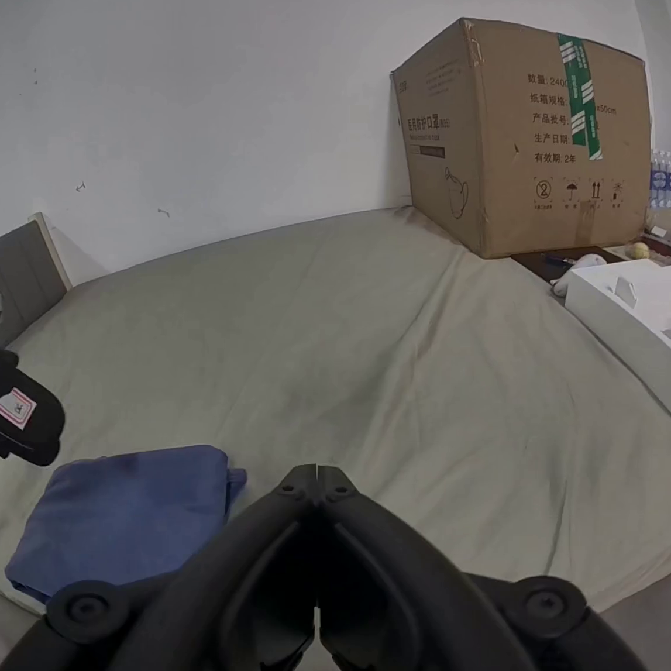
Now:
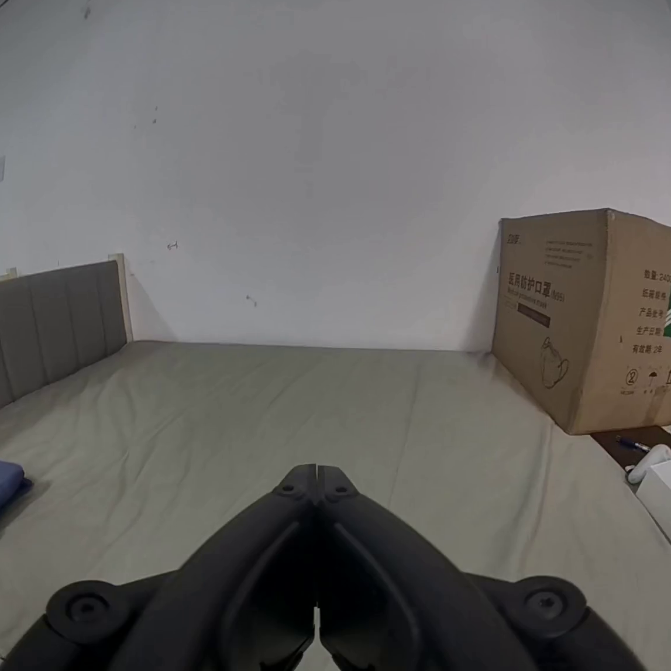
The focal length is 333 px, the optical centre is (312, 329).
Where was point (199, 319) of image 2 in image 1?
[123, 247]
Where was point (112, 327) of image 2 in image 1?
[48, 281]
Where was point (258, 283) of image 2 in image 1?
[165, 194]
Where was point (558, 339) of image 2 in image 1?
[455, 165]
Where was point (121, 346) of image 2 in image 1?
[62, 296]
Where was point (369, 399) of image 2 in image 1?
[271, 264]
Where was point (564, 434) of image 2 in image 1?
[478, 259]
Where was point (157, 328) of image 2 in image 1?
[90, 268]
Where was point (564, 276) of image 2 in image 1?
[445, 101]
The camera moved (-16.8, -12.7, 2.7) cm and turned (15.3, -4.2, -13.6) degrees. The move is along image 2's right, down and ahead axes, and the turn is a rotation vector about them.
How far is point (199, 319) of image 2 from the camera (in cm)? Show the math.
Match in image 1: (123, 247)
Lens distortion: too large to triangulate
Depth by eye ≈ 130.8 cm
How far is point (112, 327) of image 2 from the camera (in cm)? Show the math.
Match in image 1: (48, 281)
Lens distortion: too large to triangulate
Depth by eye ≈ 121.0 cm
